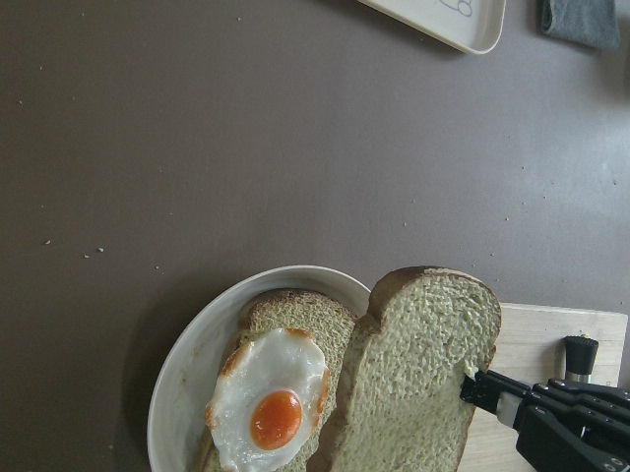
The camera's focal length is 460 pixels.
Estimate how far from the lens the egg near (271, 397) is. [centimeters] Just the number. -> 30.6
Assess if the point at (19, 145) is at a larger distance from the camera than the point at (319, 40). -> no
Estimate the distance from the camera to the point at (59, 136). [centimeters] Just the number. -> 26.2
